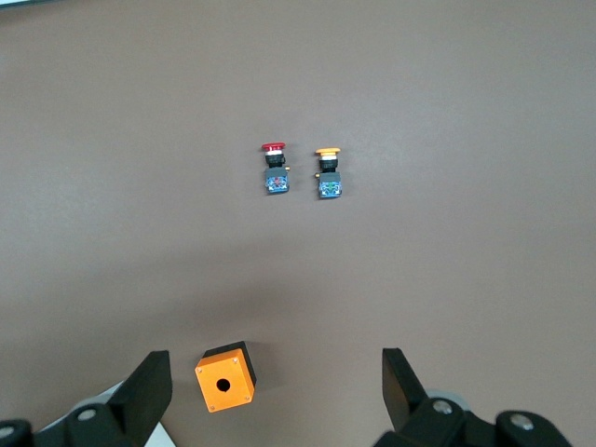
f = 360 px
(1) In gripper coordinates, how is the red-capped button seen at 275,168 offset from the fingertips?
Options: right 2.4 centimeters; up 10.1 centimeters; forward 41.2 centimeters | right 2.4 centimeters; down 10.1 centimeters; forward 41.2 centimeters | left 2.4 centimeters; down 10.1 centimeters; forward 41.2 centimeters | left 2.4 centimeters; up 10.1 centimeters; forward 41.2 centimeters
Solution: left 2.4 centimeters; up 10.1 centimeters; forward 41.2 centimeters
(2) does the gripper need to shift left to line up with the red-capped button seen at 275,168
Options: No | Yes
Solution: Yes
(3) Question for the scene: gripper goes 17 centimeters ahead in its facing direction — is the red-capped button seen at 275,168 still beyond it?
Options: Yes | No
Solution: Yes
